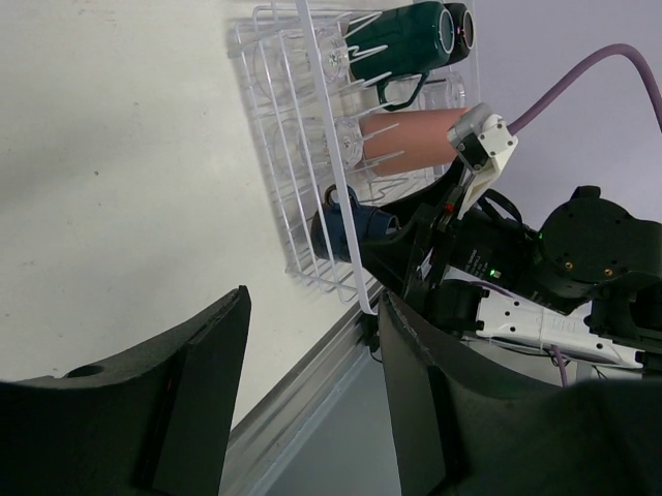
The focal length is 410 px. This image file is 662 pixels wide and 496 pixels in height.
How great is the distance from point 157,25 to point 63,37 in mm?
77

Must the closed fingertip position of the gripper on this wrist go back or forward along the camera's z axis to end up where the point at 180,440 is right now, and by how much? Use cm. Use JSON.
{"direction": "back", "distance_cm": 6.6}

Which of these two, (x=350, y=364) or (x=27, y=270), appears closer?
(x=27, y=270)

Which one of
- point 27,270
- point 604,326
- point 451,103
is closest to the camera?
point 27,270

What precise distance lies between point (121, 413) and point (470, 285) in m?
0.570

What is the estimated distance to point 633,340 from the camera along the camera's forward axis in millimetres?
293

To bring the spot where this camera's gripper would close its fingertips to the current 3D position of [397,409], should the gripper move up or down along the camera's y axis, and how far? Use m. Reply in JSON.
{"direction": "down", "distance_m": 0.026}

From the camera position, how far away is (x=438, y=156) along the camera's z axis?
0.495 meters

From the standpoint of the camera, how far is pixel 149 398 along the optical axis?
0.069 meters

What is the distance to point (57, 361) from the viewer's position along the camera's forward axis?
281 millimetres

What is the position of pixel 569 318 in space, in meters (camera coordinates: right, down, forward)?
(0.308, 0.088, 0.516)

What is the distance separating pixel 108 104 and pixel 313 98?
249 millimetres

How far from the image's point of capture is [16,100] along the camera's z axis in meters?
0.252

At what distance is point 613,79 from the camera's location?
2.006ft

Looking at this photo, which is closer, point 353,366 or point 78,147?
point 78,147

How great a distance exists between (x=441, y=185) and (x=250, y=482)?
0.373m

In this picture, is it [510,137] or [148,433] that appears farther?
[510,137]

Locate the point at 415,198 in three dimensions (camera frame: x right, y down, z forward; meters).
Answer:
(0.087, -0.052, 0.410)

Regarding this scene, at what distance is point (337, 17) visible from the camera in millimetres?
507

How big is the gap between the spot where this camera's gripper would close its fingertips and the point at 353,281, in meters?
0.431

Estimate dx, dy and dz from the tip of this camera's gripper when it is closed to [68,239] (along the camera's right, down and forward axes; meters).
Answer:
(-0.177, -0.026, 0.132)

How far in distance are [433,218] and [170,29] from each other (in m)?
0.265

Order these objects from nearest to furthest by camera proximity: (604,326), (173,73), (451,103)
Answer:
(604,326)
(173,73)
(451,103)

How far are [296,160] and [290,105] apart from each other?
61mm

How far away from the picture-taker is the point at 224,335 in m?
0.115

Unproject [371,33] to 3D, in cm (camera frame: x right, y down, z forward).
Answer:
(4.9, -25.3, 46.9)

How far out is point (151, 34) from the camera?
1.047ft
